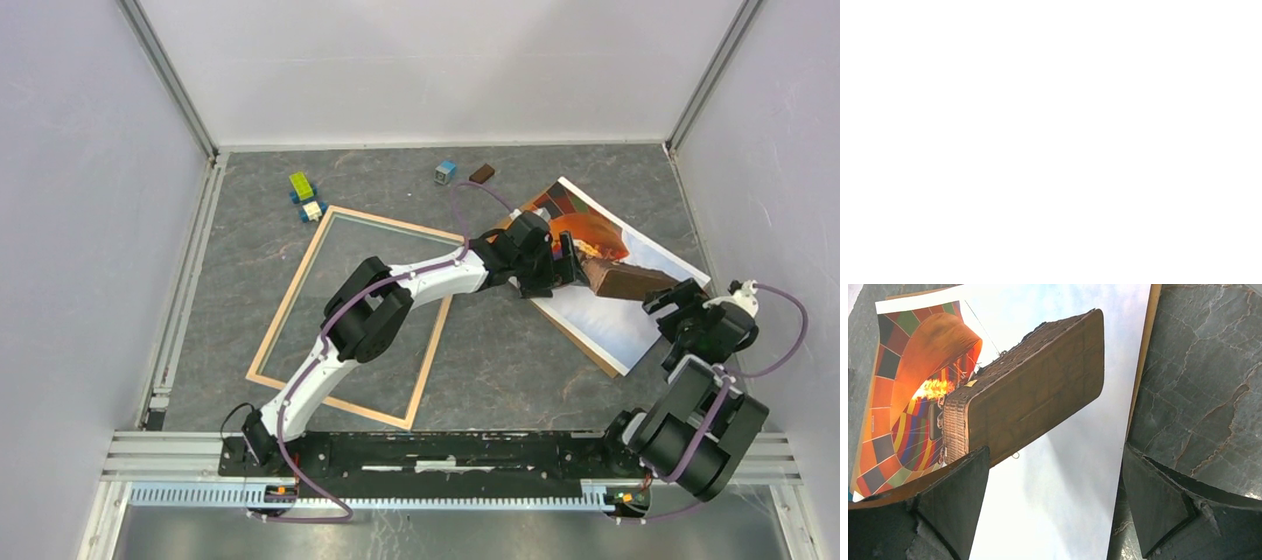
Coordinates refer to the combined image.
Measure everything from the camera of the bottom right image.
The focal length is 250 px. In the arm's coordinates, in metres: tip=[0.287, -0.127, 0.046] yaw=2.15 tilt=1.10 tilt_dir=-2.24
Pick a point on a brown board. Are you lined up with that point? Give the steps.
Brown board: at (1139, 368)
Spot straight below the gripper: (1080, 451)
Offset right in the picture ≈ 0.044 m
Offset up in the picture ≈ 0.054 m
Picture right, in the arm's axes = (cos(yaw), sin(yaw)) = (cos(2.15), sin(2.15)) = (-0.547, 0.837)
Picture up, in the arm's axes = (-sin(yaw), cos(yaw)) = (-0.837, -0.547)
Move = offset right * picture right + offset up * picture up = 0.044 * (-0.547, 0.837) + 0.054 * (-0.837, -0.547) = (-0.069, 0.007) m
New position = tip + move = (0.287, -0.127) + (-0.069, 0.007) = (0.218, -0.120) m
Length of the move = sqrt((-0.069)^2 + 0.007^2) = 0.069 m
Lined up (within 0.02 m)? 0.069 >= 0.02, so no
